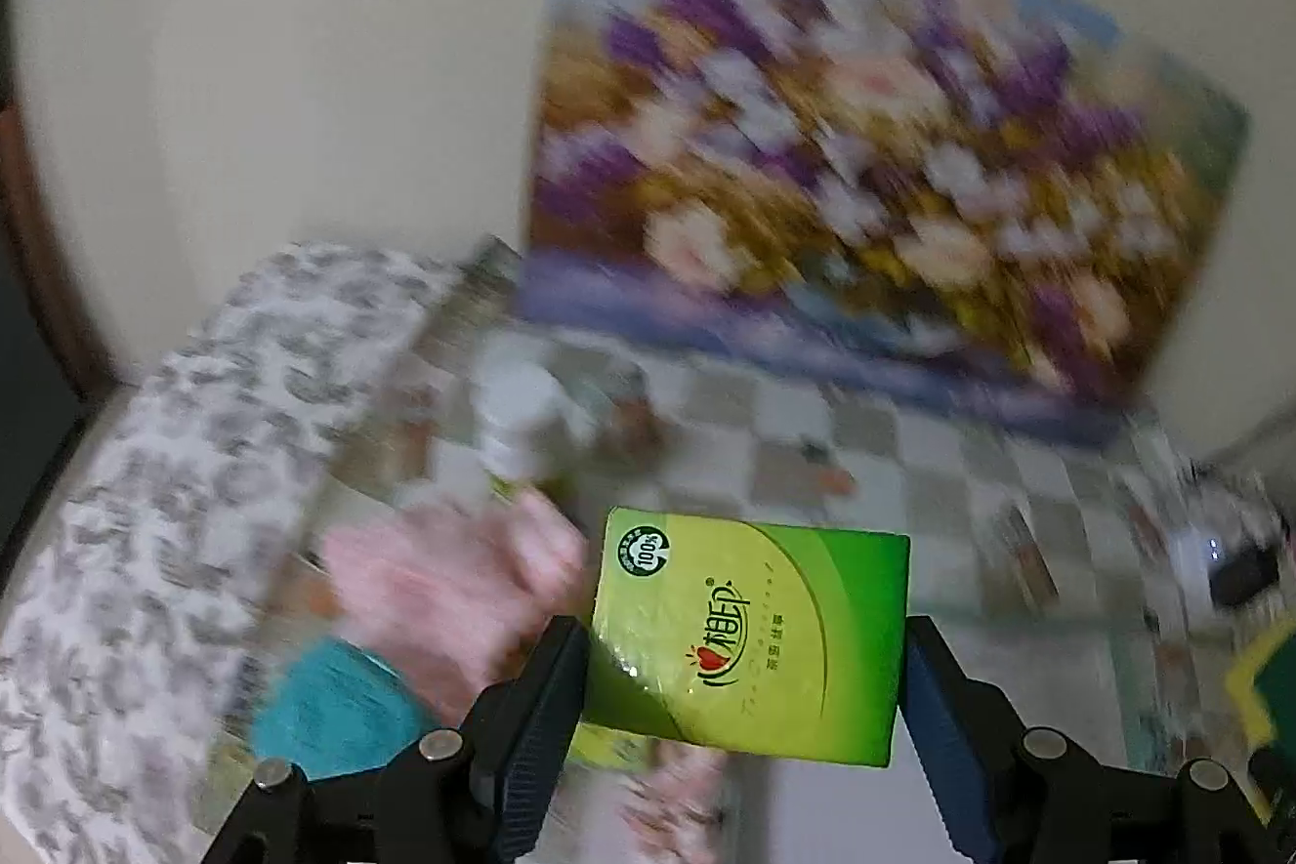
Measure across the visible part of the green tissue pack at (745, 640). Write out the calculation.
Physical size ≈ 4.2 cm
Edges: (734, 751), (758, 524)
Size in pixels = sqrt((758 - 734)^2 + (751 - 524)^2) = 228 px
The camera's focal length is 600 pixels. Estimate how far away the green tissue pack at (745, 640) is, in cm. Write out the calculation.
Distance = focal length * physical size / size in pixels = 600 * 4.2 / 228 = 11.1 cm
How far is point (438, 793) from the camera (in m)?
0.06
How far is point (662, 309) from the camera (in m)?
0.49
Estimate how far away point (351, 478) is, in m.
0.36
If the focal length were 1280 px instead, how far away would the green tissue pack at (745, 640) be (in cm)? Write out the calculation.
Distance = focal length * physical size / size in pixels = 1280 * 4.2 / 228 = 23.6 cm
